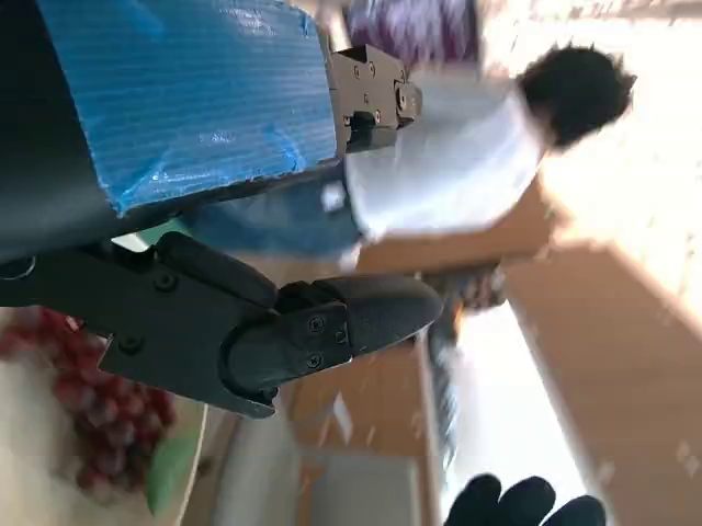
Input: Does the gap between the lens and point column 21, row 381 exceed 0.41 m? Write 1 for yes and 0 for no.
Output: 0
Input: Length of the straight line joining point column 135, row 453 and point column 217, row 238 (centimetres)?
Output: 91.2 cm
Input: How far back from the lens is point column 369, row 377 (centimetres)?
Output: 300.4 cm
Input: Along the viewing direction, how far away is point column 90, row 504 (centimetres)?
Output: 28.9 cm
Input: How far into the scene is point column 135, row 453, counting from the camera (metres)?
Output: 0.295 m
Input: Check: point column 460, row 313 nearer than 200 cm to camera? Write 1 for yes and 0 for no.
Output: 0
